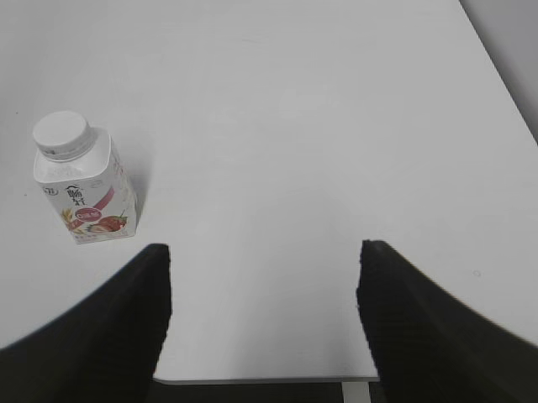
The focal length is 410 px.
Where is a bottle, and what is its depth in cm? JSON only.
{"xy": [87, 189], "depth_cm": 31.8}
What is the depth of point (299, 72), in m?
0.535
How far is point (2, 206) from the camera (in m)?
0.410
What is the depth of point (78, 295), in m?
0.356
